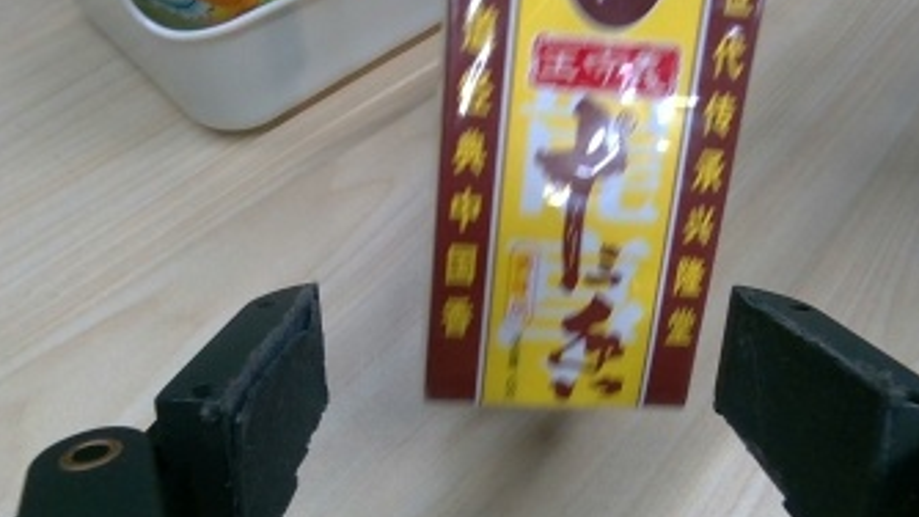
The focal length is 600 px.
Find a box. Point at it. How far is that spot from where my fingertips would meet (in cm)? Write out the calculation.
Where the fingertips would meet: at (521, 326), depth ≈ 11.4 cm
Box: at (601, 45), depth ≈ 11.0 cm
Forward = object depth - fingertip depth = 11.0 - 11.4 = -0.4 cm
Right of the fingertips ≈ 1.4 cm
Down from the fingertips ≈ -5.2 cm
Distance = √(forward² + right² + down²) = √((-0.4)² + 1.4² + (-5.2)²) = 5.4 cm
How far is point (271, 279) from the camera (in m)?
0.197
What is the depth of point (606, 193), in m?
0.115
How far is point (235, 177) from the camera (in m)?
0.219
